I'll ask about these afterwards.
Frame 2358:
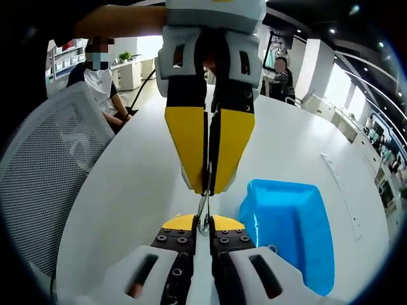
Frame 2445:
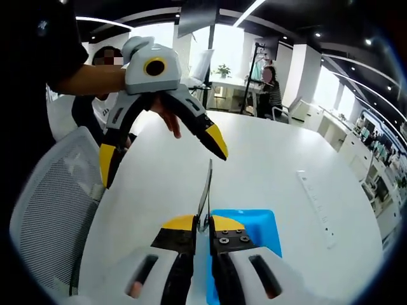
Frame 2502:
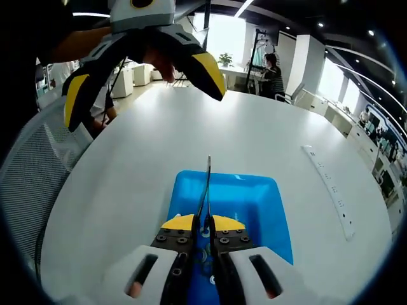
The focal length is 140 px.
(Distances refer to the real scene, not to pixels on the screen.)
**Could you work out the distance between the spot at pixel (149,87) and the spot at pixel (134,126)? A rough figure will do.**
147in

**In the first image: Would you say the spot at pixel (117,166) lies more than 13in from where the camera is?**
no

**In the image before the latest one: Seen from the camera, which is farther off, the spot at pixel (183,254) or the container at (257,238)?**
the container at (257,238)

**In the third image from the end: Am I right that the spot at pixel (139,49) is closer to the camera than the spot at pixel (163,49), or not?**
no

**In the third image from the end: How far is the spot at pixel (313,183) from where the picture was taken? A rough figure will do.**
9in

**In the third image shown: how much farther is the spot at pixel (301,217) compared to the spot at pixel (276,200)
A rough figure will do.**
1in

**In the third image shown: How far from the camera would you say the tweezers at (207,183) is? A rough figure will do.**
6in

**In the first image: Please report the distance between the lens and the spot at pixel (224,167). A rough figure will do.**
3in

